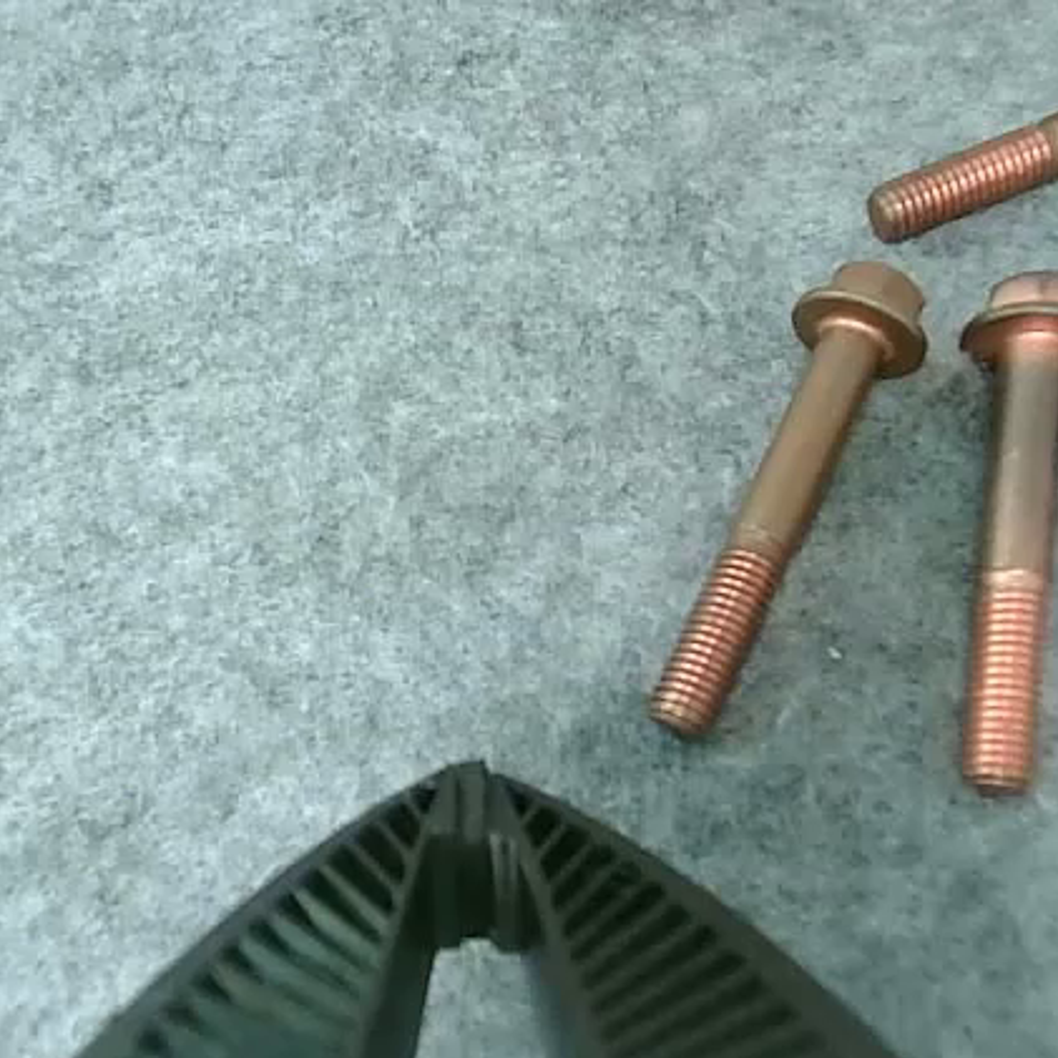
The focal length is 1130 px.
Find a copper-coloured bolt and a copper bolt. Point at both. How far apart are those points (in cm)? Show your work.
Copper-coloured bolt: pixel (1039, 332), depth ~ 16.3 cm
Copper bolt: pixel (858, 327), depth ~ 16.8 cm
Difference in the image plane ~ 2.5 cm
Depth difference = 16.8 - 16.3 = 0.5 cm
Straight-line distance = sqrt(difference in the image plane**2 + depth difference**2) = sqrt(2.5**2 + 0.5**2) = 2.5 cm
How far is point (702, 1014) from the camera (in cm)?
8.9
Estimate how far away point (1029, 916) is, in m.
0.149
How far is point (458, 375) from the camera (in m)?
0.186
